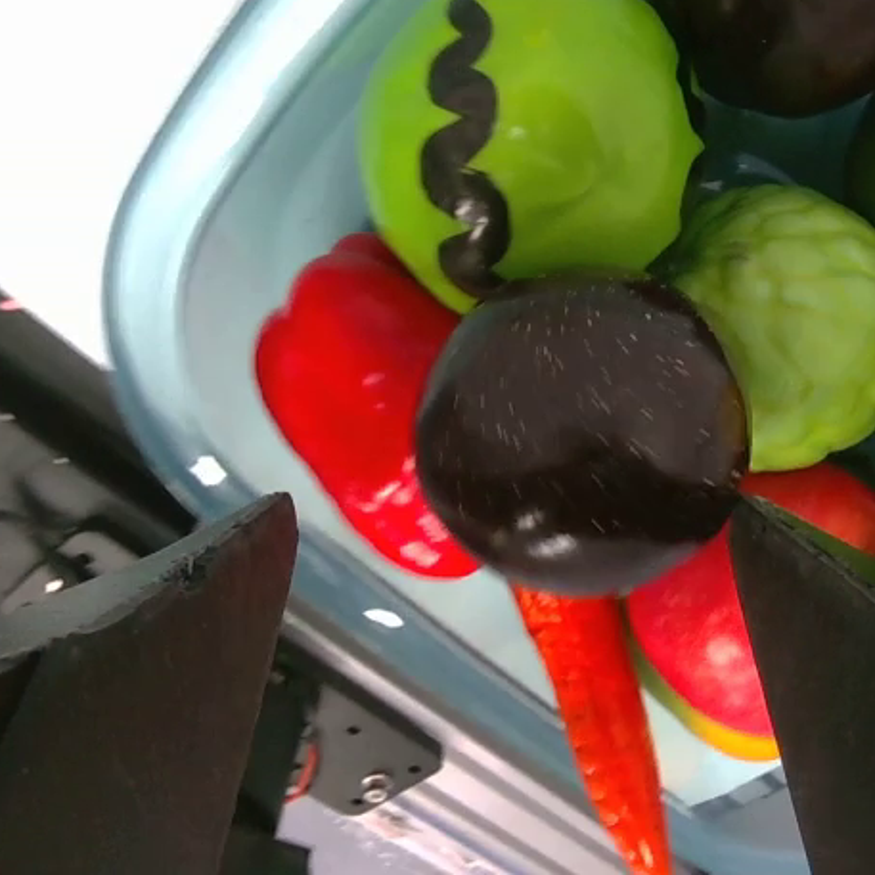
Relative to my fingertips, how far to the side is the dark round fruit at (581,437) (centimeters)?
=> 1.3 cm right
